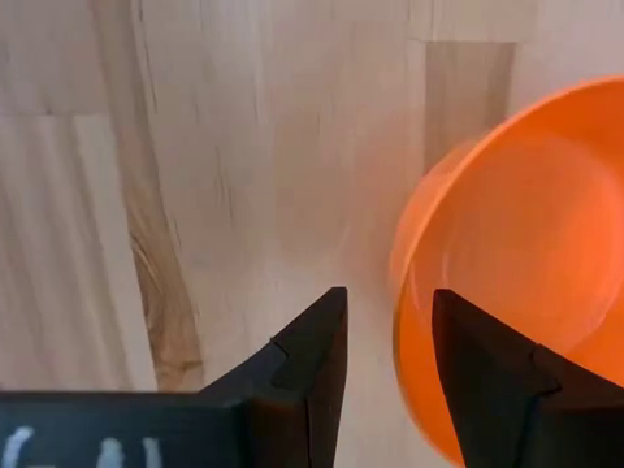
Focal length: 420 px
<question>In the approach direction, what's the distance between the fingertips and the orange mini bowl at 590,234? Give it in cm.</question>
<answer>~5.0 centimetres.</answer>
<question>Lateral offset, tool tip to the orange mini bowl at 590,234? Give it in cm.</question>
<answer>7.5 centimetres to the right.</answer>
